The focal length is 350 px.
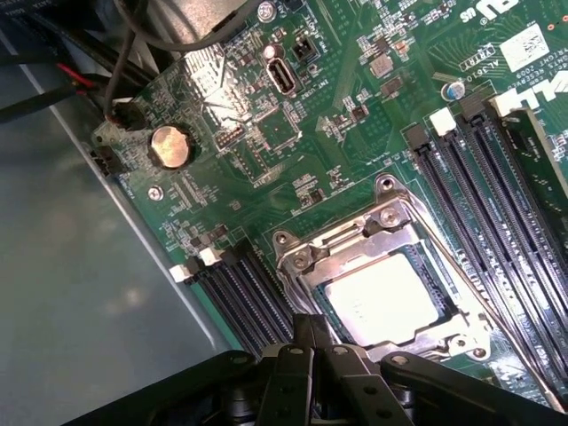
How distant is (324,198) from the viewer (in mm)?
163

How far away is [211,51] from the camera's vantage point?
0.155 m

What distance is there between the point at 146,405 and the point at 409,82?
0.141 meters

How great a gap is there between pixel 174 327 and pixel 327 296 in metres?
0.079

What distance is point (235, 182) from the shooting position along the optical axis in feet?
0.560

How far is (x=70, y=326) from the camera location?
0.433 feet

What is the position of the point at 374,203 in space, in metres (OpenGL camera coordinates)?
(0.041, 0.006, -0.158)

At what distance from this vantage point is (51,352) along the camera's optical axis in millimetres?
123

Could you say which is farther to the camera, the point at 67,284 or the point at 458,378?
the point at 67,284

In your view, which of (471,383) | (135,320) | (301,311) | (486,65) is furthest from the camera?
(301,311)

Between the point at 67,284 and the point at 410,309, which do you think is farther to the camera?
the point at 410,309

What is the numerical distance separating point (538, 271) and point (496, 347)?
0.043 metres

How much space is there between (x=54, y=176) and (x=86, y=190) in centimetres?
1.6

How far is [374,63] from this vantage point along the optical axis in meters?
0.139

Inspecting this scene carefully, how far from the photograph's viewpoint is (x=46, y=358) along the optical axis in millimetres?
121

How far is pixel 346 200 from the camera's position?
0.161m

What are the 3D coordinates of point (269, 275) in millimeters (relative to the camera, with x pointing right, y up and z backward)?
(-7, -30, -181)

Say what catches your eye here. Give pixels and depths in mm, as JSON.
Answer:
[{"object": "cpu", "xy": [384, 299], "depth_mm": 162}, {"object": "motherboard", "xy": [337, 115], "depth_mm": 150}]
